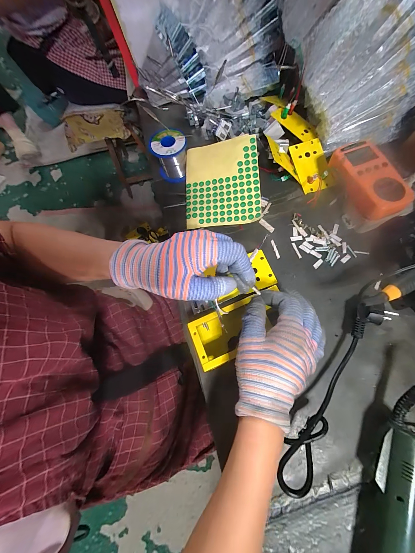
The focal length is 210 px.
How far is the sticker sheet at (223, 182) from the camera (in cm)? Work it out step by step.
Opposite edges: (226, 140), (226, 226)
True size ≈ 15.0 cm
Size in pixels = 226 − 140 = 86 px
Distance = focal length × true size / size in pixels = 210 × 15.0 / 86 = 36.6 cm
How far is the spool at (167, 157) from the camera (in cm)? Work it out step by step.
Opposite edges: (172, 129), (172, 181)
True size ≈ 9.6 cm
Size in pixels = 181 − 129 = 52 px
Distance = focal length × true size / size in pixels = 210 × 9.6 / 52 = 38.8 cm
